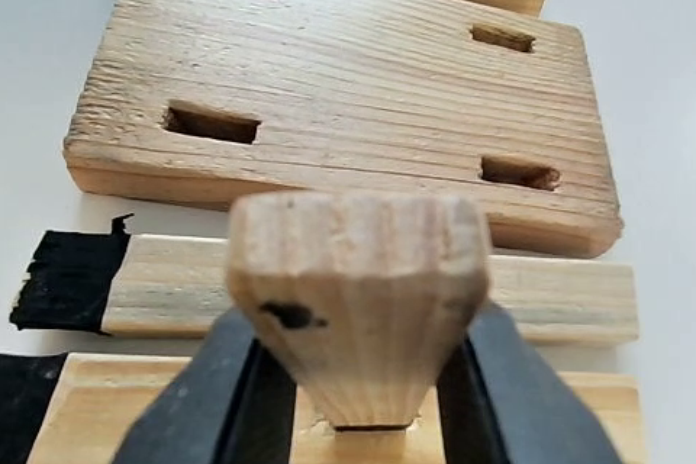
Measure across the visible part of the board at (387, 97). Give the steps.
Actual size ≈ 20.5 cm
Edges: (95, 59), (601, 126)
Size in pixels = √((601 - 95)² + (126 - 59)²) = 510 px
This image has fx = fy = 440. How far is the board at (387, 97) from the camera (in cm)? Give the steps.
Distance = focal length · actual size / size in pixels = 440 · 20.5 / 510 = 17.7 cm
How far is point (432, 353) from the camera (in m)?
0.066
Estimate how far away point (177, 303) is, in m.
0.136
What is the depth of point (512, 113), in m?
0.190
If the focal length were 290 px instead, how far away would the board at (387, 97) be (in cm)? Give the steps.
Distance = focal length · actual size / size in pixels = 290 · 20.5 / 510 = 11.7 cm
